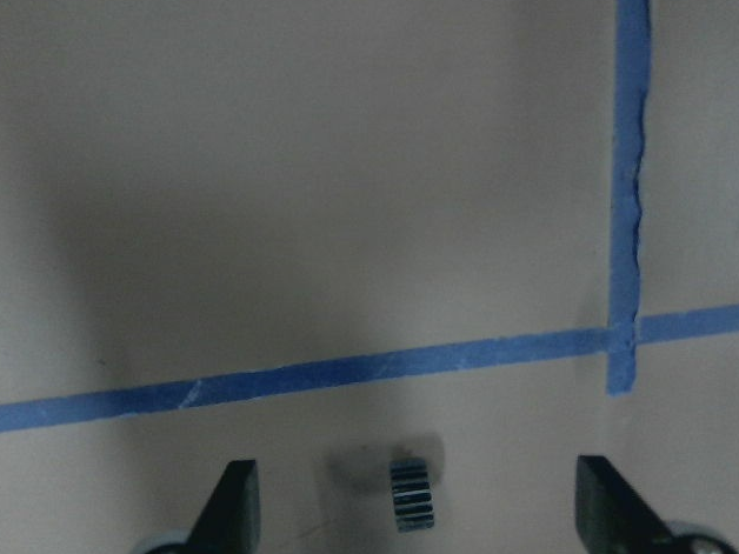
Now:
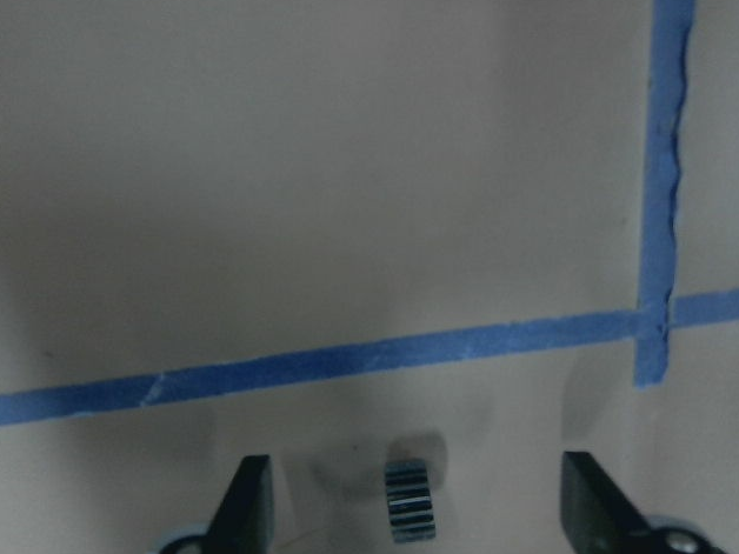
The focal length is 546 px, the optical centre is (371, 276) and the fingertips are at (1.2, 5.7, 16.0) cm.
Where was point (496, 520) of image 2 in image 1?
[487, 513]
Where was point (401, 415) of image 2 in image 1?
[405, 419]
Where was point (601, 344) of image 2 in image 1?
[578, 357]
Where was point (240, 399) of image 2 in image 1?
[266, 403]
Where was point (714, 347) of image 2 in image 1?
[675, 361]
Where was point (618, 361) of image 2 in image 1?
[592, 373]
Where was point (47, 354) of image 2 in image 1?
[100, 362]
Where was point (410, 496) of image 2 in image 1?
[411, 489]
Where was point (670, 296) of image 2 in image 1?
[635, 316]
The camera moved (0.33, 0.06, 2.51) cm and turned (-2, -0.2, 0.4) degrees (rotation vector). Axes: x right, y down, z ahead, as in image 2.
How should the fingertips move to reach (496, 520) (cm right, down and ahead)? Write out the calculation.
Match in image 1: (487, 513)
Lens distortion: small
With the camera's turn undone = (487, 513) rotated by (2, 0.2, -0.4) degrees = (489, 490)
Shift in y = 490 − 520 = -30 px
Pixels from centre = 490 − 276 = 214 px
Depth = (focal length × move down − pixels from centre × move ahead) / shift = (546 × 0.06 − 214 × 2.51) / (-30) = (32.76 − 537.14) / (-30) = -504.38 / (-30) = 16.8 cm
Right of the camera = (x − centre x) × depth / focal length = (496 − 371) × 16.8 / 546 = 3.8 cm
Down from the camera = (y − centre y) × depth / focal length = (520 − 276) × 16.8 / 546 = 7.5 cm
From the fingertips = (right, down, depth) − fingertips = (3.8, 7.5, 16.8) − (1.2, 5.7, 16.0) = (2.6, 1.8, 0.8) cm
Between the fingers? no
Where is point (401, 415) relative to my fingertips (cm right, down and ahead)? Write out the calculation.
Match in image 1: (405, 419)
Lens distortion: small, but the parallax is too slight for a reliable depth
Depth by eye ≈ 15.9 cm
Right of the camera = (x − centre x) × depth / focal length = (401 − 371) × 15.9 / 546 = 0.9 cm
Down from the camera = (y − centre y) × depth / focal length = (415 − 276) × 15.9 / 546 = 4.0 cm
From the fingertips = (right, down, depth) − fingertips = (0.9, 4.0, 15.9) − (1.2, 5.7, 16.0) = (-0.3, -1.7, -0.1) cm
Between the fingers? maybe
